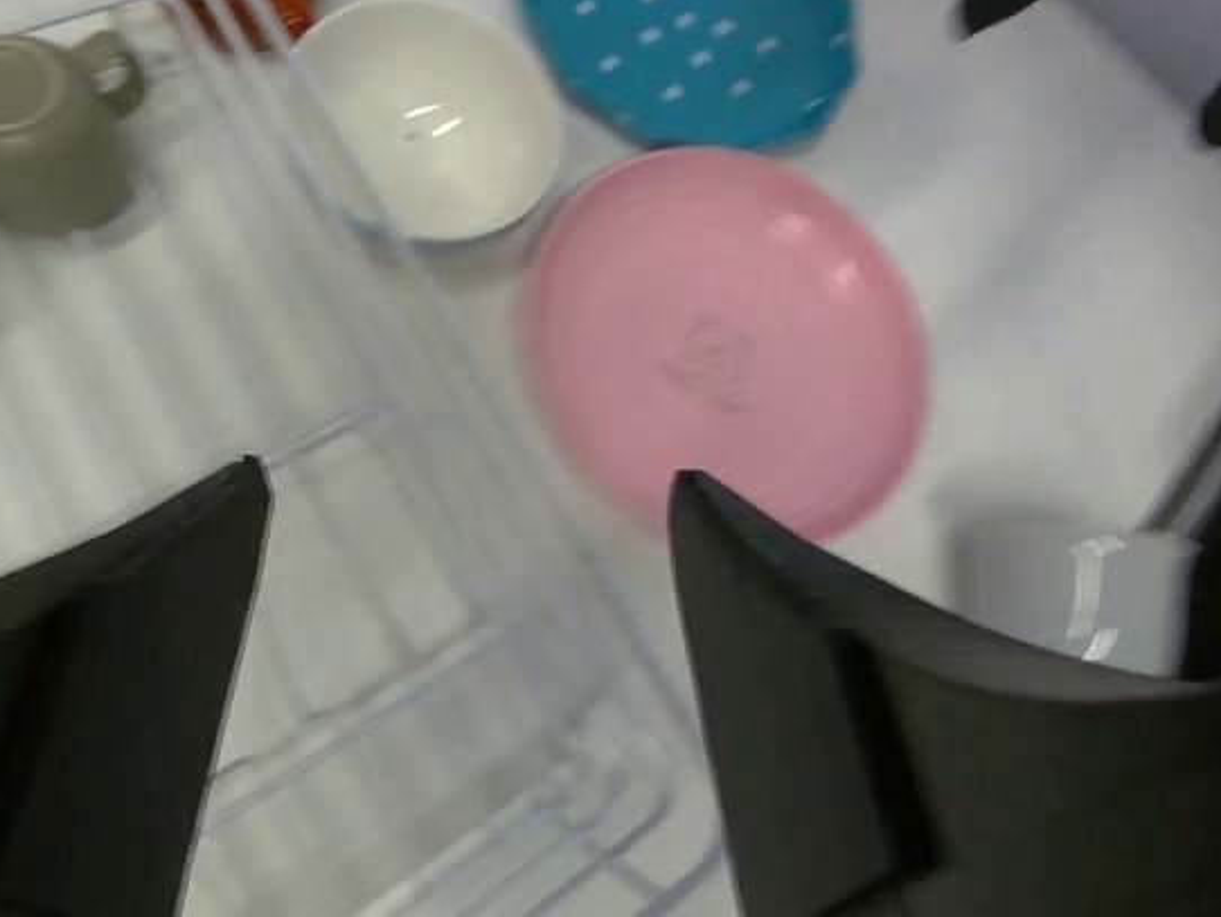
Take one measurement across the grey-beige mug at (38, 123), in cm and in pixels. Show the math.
Real span ≈ 7.9 cm
Endpoints: (34, 36), (44, 236)
Apparent span = √((44 − 34)² + (236 − 36)²) = 200 px
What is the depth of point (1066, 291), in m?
0.491
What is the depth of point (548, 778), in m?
0.353
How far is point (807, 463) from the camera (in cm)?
41.4
